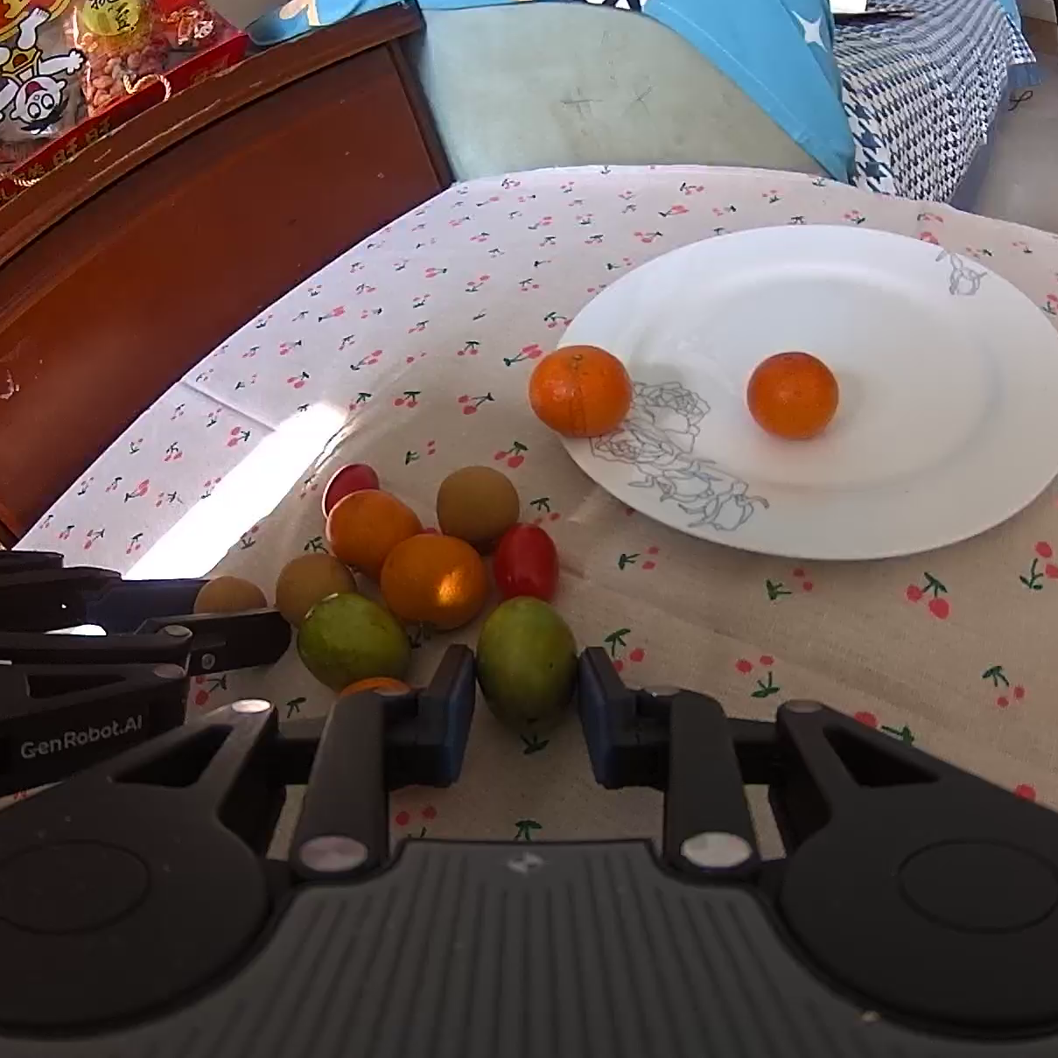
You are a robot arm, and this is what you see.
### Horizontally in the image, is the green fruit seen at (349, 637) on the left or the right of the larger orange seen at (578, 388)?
left

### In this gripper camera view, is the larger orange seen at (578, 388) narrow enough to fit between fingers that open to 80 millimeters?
Yes

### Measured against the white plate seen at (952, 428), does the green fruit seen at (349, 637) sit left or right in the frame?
left

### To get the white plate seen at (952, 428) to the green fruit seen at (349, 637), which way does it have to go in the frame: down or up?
down

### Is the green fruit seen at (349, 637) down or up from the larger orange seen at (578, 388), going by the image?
down

